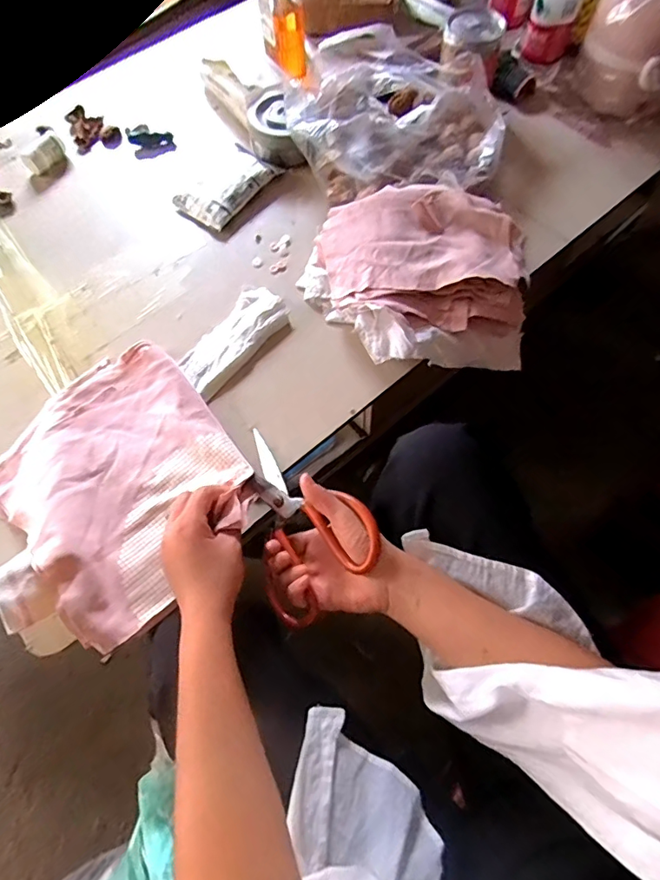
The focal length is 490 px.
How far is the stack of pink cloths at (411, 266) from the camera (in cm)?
60.9
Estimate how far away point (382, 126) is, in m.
0.66
